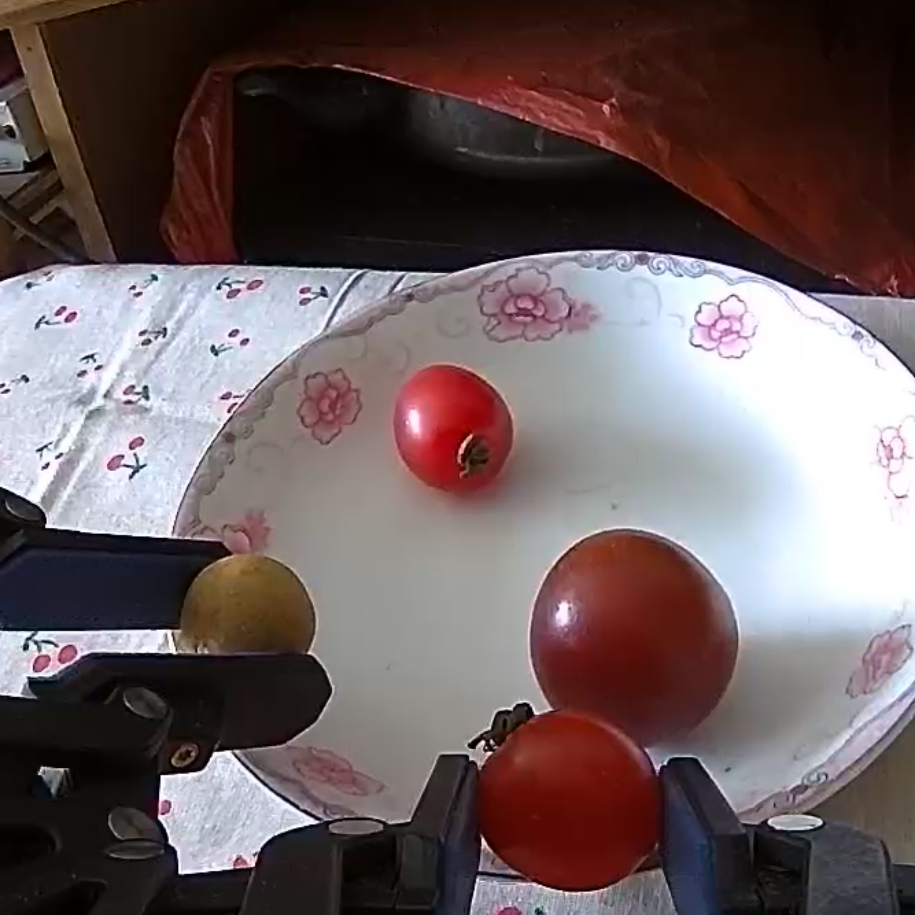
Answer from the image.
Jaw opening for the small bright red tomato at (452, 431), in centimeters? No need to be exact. 3 centimeters.
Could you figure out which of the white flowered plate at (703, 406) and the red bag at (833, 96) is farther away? The red bag.
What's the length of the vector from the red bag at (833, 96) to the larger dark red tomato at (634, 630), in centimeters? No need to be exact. 28 centimeters.
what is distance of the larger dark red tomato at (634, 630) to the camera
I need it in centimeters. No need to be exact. 19 centimeters.
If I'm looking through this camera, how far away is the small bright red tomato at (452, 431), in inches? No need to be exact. 10 inches.
